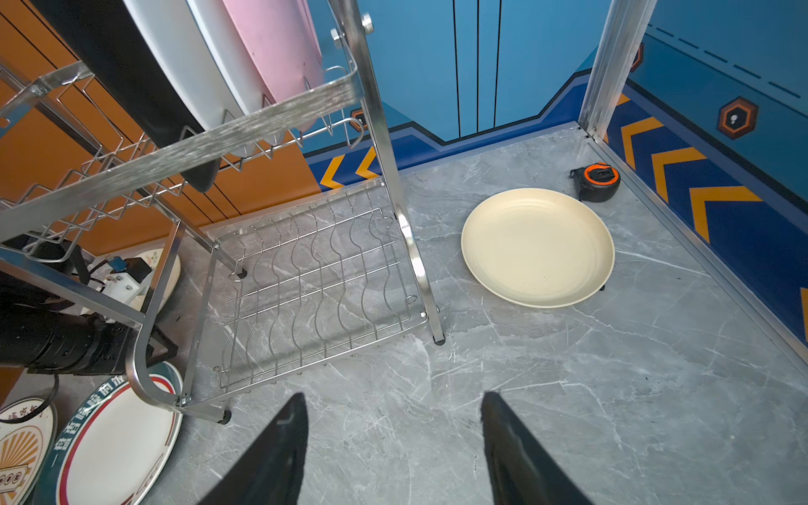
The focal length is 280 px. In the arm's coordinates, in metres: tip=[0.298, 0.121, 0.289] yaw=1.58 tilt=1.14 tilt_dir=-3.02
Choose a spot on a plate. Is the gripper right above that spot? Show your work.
Plate: at (537, 244)
Spot straight below the gripper: (454, 455)
Error right in the picture ≈ 0.157 m
Error up in the picture ≈ 0.243 m
Picture right, in the arm's axes = (cos(yaw), sin(yaw)) = (cos(1.58), sin(1.58)) = (-0.009, 1.000)
Picture up, in the arm's axes = (-sin(yaw), cos(yaw)) = (-1.000, -0.009)
Move = error right × picture right + error up × picture up = 0.157 × (-0.009, 1.000) + 0.243 × (-1.000, -0.009) = (-0.244, 0.155) m
Target = tip + move = (0.298, 0.121) + (-0.244, 0.155) = (0.054, 0.276) m
Length of the move = √((-0.244)² + 0.155²) = 0.289 m
Lined up (within 0.02 m)? 0.289 ≥ 0.02, so no
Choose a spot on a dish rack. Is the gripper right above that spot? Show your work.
Dish rack: at (326, 261)
Spot straight below the gripper: (454, 455)
Error right in the picture ≈ -0.188 m
Error up in the picture ≈ 0.270 m
Picture right, in the arm's axes = (cos(yaw), sin(yaw)) = (cos(1.58), sin(1.58)) = (-0.009, 1.000)
Picture up, in the arm's axes = (-sin(yaw), cos(yaw)) = (-1.000, -0.009)
Move = error right × picture right + error up × picture up = -0.188 × (-0.009, 1.000) + 0.270 × (-1.000, -0.009) = (-0.268, -0.190) m
Target = tip + move = (0.298, 0.121) + (-0.268, -0.190) = (0.030, -0.069) m
Length of the move = √((-0.268)² + (-0.190)²) = 0.329 m
Lined up (within 0.02 m)? 0.329 ≥ 0.02, so no
